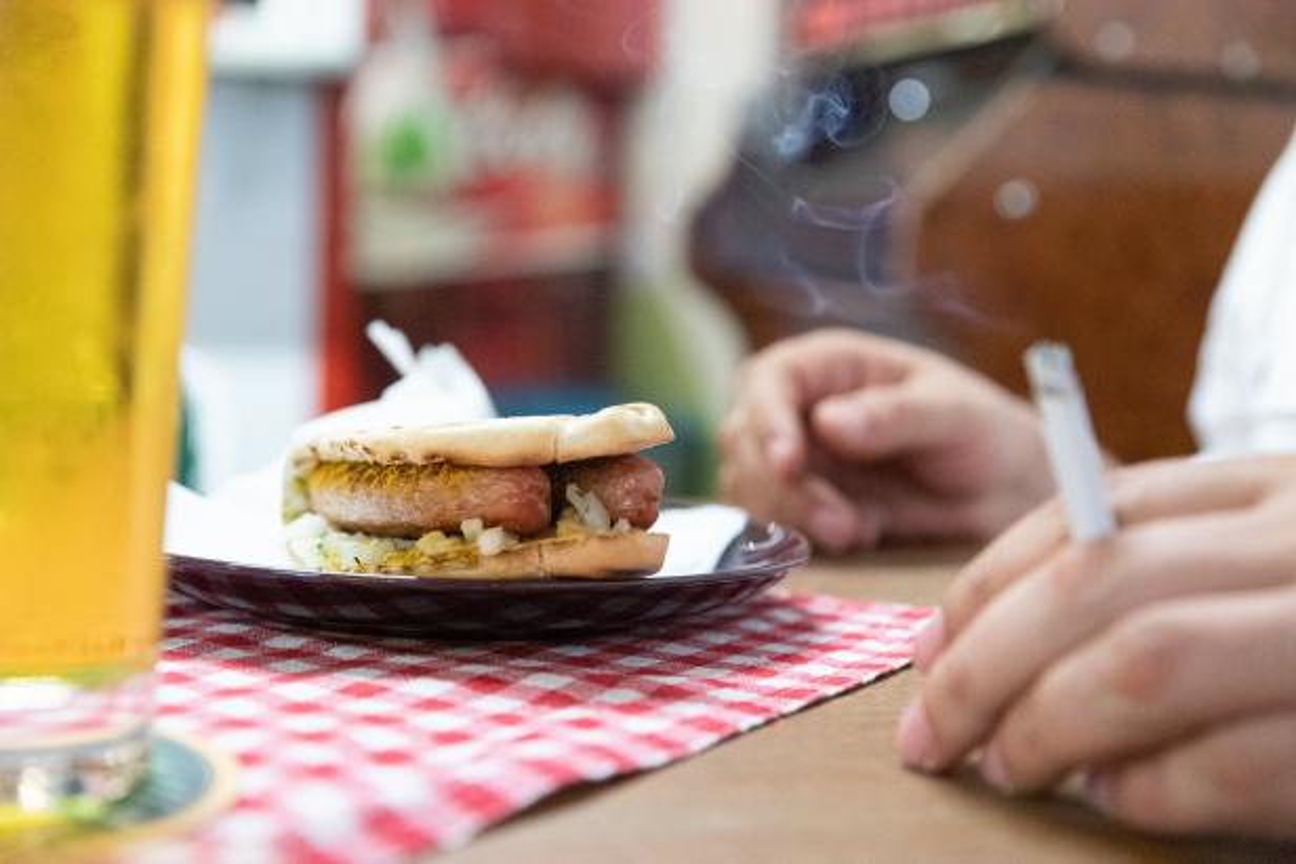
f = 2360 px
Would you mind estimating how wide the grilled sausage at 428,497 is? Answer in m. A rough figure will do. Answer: 0.02
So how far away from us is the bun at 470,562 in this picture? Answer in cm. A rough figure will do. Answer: 76
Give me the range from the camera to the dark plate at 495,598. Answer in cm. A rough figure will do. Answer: 73
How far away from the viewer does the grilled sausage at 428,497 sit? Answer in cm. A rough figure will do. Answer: 76
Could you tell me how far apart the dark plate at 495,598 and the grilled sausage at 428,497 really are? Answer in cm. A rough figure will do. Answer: 5
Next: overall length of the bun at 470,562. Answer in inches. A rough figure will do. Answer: 5
